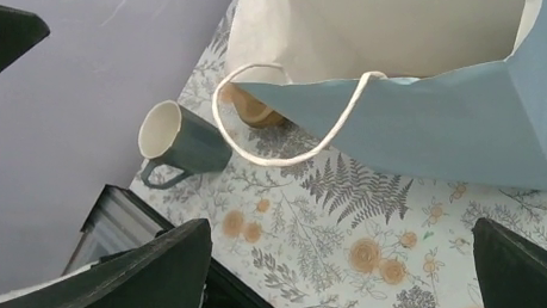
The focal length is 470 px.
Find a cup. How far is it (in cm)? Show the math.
Location: (175, 139)
Edge pixels: (165, 102), (189, 176)
Apparent size = √((189 − 165)² + (176 − 102)²) = 78 px
Physical size ≈ 11.0 cm
Depth = focal length × physical size ÷ apparent size = 470 × 11.0 ÷ 78 = 66.3 cm
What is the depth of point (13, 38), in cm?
26.8
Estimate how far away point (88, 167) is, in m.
0.781
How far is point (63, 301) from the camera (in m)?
0.082
